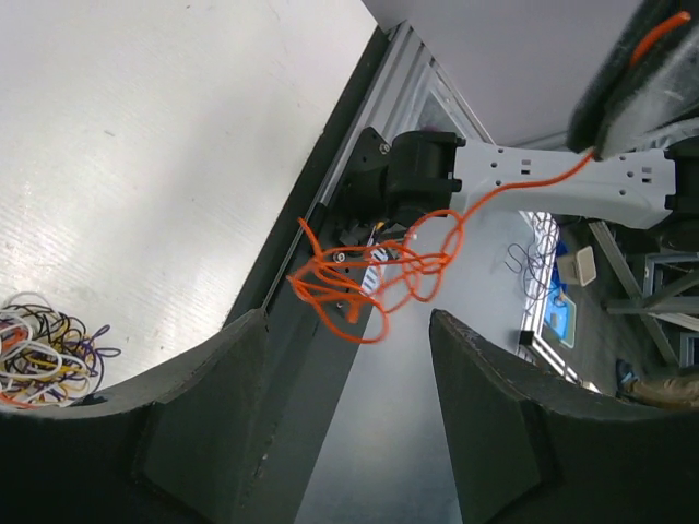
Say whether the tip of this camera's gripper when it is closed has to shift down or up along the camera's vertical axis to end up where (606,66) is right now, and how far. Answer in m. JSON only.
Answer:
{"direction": "up", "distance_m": 0.075}

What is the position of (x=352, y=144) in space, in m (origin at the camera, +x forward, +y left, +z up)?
(0.544, 0.001, 0.158)

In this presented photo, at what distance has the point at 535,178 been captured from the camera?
15.67 inches

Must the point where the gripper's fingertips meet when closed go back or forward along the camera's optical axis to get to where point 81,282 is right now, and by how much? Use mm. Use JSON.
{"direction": "forward", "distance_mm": 178}

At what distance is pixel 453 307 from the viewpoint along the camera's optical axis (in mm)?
664

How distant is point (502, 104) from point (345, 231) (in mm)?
403

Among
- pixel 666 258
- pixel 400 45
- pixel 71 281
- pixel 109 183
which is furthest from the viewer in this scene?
pixel 666 258

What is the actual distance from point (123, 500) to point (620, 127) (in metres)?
0.14

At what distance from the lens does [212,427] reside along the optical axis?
0.10 meters

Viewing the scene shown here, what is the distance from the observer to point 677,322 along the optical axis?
3.66m

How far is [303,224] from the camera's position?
1.565 feet

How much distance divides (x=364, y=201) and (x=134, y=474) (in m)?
0.44

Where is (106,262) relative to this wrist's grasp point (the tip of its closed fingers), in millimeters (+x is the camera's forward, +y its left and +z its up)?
(191, 196, 22)

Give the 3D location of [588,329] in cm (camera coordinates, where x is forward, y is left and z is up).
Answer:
(343.3, -189.9, -48.6)

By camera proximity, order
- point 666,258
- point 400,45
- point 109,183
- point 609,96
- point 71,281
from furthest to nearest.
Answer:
1. point 666,258
2. point 400,45
3. point 109,183
4. point 71,281
5. point 609,96

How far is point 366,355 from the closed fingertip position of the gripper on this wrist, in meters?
0.39

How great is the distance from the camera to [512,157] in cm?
40.7

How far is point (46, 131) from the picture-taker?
0.32 metres

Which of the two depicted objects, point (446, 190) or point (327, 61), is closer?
point (446, 190)

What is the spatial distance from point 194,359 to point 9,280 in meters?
0.29

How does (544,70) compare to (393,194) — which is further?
(544,70)

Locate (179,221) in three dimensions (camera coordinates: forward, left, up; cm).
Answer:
(38.4, 15.6, 4.3)

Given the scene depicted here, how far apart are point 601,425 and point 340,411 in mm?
468

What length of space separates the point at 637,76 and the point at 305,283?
0.38 m

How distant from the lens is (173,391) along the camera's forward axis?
0.259 feet

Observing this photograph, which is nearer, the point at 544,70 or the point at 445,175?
the point at 445,175

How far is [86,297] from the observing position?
1.079 ft
